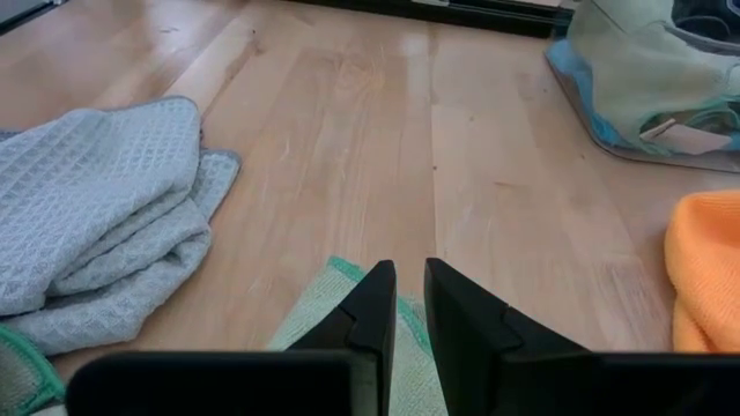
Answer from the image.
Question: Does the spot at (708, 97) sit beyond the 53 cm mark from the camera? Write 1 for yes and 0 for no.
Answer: 0

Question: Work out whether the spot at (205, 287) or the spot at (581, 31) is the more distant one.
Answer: The spot at (581, 31)

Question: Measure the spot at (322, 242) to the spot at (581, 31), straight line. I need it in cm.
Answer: 35.1 cm

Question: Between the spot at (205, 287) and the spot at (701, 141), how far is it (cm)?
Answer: 41.3 cm

